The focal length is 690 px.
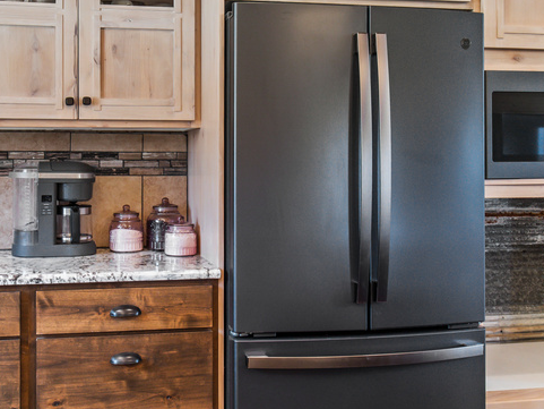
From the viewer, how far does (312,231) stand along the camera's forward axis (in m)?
2.17

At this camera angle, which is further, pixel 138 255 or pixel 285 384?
pixel 138 255

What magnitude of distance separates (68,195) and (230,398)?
892 millimetres

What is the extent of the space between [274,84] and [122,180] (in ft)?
2.91

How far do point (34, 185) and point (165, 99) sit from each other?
0.56 meters

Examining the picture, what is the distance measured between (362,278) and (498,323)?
122 centimetres

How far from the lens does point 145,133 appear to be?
2.79 meters

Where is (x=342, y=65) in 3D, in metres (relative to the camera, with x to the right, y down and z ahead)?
(0.21, -0.42, 2.20)

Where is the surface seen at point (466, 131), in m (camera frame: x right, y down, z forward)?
(0.61, -0.22, 2.33)

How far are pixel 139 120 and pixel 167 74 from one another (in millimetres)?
195

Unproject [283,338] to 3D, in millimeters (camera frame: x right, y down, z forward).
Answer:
(33, 418, 2170)

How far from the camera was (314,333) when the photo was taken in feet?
7.21

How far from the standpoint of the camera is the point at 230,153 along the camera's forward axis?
7.21 ft

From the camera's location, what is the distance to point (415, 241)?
7.39 feet

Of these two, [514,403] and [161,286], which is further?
[514,403]

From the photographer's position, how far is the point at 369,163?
2.16m

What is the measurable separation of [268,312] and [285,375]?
0.20 meters

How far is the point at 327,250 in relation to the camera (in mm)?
2176

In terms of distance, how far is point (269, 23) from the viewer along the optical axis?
2155 mm

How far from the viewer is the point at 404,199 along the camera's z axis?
2234 mm

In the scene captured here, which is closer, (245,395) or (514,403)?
(245,395)
